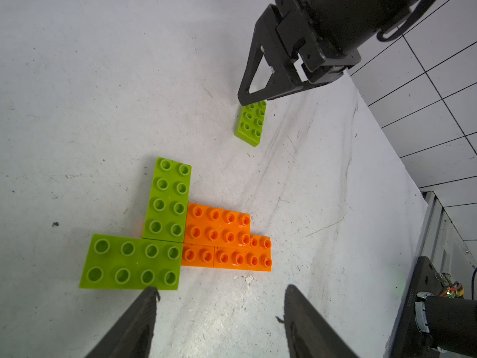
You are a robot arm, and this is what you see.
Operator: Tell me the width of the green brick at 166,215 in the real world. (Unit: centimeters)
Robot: The span of the green brick at 166,215 from edge to edge is 3.0 centimeters.
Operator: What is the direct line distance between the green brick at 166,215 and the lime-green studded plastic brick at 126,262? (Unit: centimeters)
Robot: The distance from the green brick at 166,215 to the lime-green studded plastic brick at 126,262 is 4.0 centimeters.
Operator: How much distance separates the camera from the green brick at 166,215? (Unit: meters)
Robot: The camera sees the green brick at 166,215 at a depth of 0.156 meters.
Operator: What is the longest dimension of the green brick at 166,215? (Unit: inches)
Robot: Judging from the image, the green brick at 166,215 is about 2.4 inches long.
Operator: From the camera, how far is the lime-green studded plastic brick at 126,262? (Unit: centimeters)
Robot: Along the camera's viewing axis, the lime-green studded plastic brick at 126,262 is 13.6 centimeters out.
